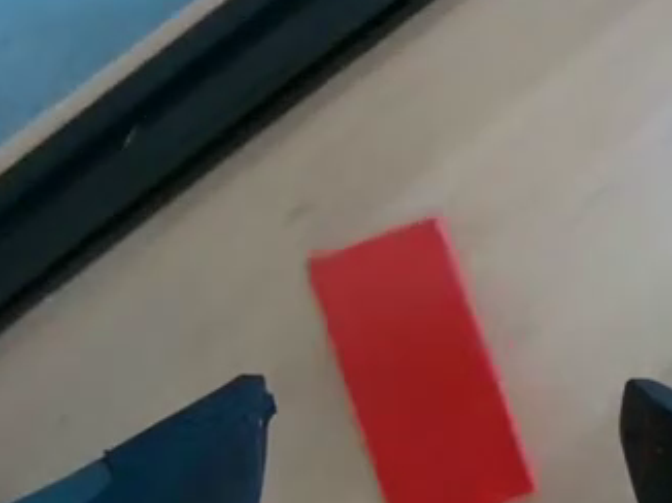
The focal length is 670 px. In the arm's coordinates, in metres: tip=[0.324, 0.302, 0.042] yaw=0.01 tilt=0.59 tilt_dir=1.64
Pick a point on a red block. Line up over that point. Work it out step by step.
Red block: at (402, 324)
Spot straight below the gripper: (438, 423)
Offset right in the image ≈ -0.007 m
Offset up in the image ≈ 0.020 m
Image right, in the arm's axes = (cos(yaw), sin(yaw)) = (cos(0.01), sin(0.01)) = (1.000, 0.010)
Image up, in the arm's axes = (-sin(yaw), cos(yaw)) = (-0.010, 1.000)
Move = offset right × image right + offset up × image up = -0.007 × (1.000, 0.010) + 0.020 × (-0.010, 1.000) = (-0.007, 0.020) m
Target = tip + move = (0.324, 0.302) + (-0.007, 0.020) = (0.317, 0.322) m
Distance to move = √((-0.007)² + 0.020²) = 0.021 m
Lined up before moving (within 0.02 m)? 0.021 ≥ 0.02, so no
